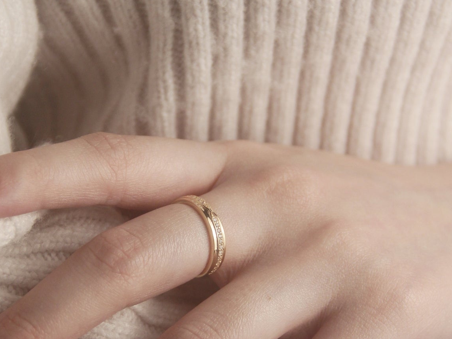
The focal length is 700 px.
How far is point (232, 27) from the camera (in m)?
0.20
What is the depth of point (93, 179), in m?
0.17
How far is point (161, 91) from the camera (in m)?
0.20
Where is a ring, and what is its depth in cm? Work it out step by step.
Position in the image: (211, 231)
Opposite edges: (197, 196), (219, 266)
Span in the image = √((219 - 197)² + (266 - 196)²) = 73 px
Physical span ≈ 1.8 cm
Depth = focal length · physical span / span in the image = 700 · 1.8 / 73 = 17.3 cm
